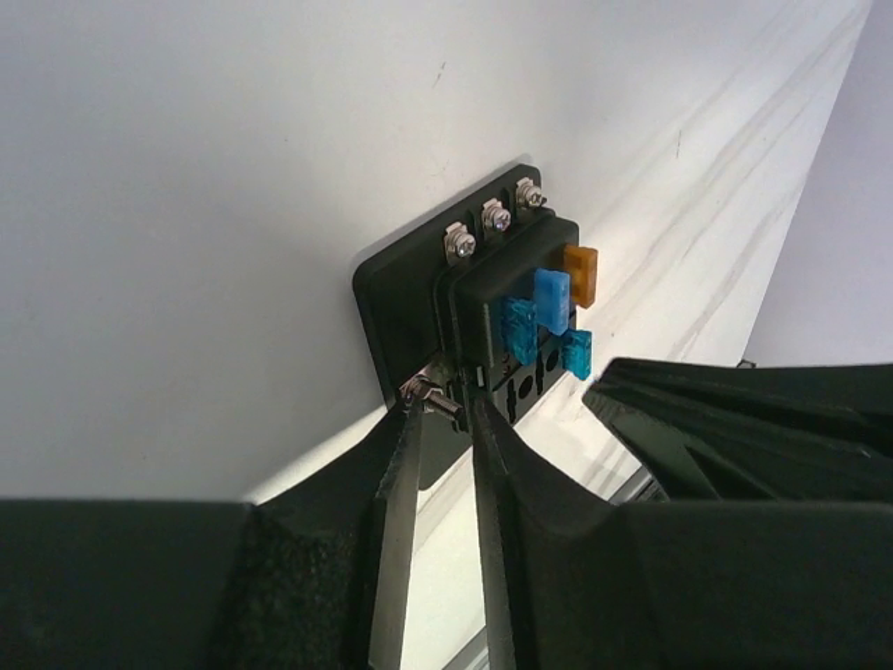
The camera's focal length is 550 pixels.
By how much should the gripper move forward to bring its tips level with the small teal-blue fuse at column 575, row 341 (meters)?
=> 0.031
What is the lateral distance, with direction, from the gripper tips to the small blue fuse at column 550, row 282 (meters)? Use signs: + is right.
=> +0.035
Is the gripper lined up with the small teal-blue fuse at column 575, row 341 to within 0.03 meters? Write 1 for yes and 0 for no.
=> 0
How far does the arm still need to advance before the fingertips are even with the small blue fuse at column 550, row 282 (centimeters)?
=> 2.4
